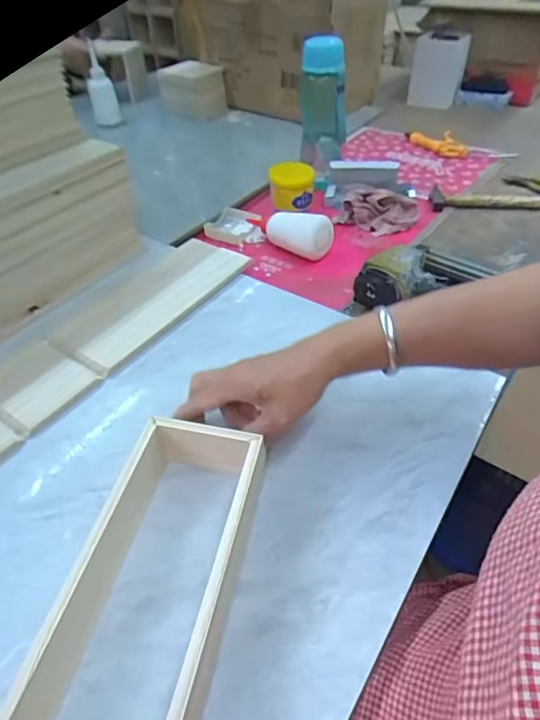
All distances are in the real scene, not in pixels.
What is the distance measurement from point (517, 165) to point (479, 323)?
71.7cm

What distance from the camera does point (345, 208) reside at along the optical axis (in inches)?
29.65

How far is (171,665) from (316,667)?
99 mm

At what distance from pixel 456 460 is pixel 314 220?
0.403m

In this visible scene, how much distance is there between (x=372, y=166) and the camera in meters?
0.802

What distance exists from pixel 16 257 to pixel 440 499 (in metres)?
0.565

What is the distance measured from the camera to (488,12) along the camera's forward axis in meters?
1.093

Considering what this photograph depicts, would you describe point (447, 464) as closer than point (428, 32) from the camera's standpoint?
Yes

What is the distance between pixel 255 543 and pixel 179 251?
46.4cm

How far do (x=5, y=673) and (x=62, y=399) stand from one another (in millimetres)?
246

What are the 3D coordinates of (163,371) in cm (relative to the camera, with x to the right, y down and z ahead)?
(-12.0, 1.3, 50.5)

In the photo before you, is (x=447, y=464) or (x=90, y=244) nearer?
(x=447, y=464)

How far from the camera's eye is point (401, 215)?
73.4 centimetres

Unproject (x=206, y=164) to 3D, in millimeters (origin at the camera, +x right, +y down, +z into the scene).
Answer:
(-142, -437, 1008)

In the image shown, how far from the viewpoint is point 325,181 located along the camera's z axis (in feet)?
2.874

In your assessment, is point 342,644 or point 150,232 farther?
point 150,232

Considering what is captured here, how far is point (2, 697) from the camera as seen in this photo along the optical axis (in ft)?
0.964

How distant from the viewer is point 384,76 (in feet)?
4.371

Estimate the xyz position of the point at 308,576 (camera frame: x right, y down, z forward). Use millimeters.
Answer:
(30, 166, 346)

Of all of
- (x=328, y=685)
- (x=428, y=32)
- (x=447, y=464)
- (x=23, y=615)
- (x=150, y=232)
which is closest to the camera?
(x=328, y=685)

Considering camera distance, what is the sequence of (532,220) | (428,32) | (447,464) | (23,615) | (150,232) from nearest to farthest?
(23,615) < (447,464) < (532,220) < (150,232) < (428,32)

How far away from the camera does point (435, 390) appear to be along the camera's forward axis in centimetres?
46.7

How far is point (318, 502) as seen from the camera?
0.391 metres
